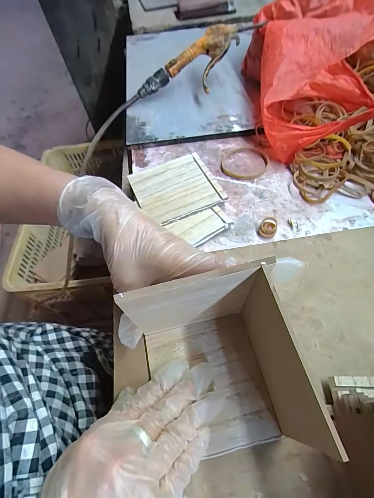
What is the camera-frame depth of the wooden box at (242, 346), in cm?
18.7
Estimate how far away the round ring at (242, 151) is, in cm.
37.4
